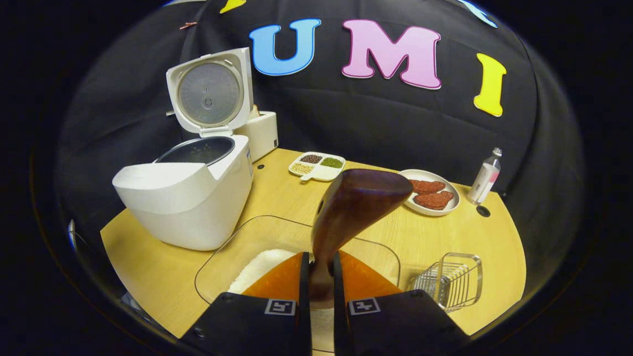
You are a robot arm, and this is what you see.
(1) Estimate depth: the spot at pixel (414,284).
(A) 4 cm
(B) 9 cm
(C) 18 cm
(D) 39 cm
Solution: C
(2) In terms of depth, which comes first from the camera: the spot at pixel (211,133) or the spot at pixel (175,190)?
(A) the spot at pixel (175,190)
(B) the spot at pixel (211,133)
Solution: A
(3) Now find how far the spot at pixel (211,133) is from the spot at pixel (336,89).
(A) 30 cm
(B) 75 cm
(C) 119 cm
(D) 47 cm
Solution: D
(4) How far do you reckon the spot at pixel (419,242) is from the spot at pixel (434,203)?
(A) 14 cm
(B) 30 cm
(C) 20 cm
Solution: A
(5) What depth would a depth sensor at the camera report for the spot at pixel (419,242)?
(A) 29 cm
(B) 15 cm
(C) 21 cm
Solution: A
(6) hey which is further back, the spot at pixel (434,203) or the spot at pixel (291,156)
(A) the spot at pixel (434,203)
(B) the spot at pixel (291,156)
Solution: B
(7) If you stretched a string from the spot at pixel (291,156) straight to the spot at pixel (414,284), how long would it be?
(A) 248 cm
(B) 59 cm
(C) 29 cm
(D) 121 cm
Solution: B
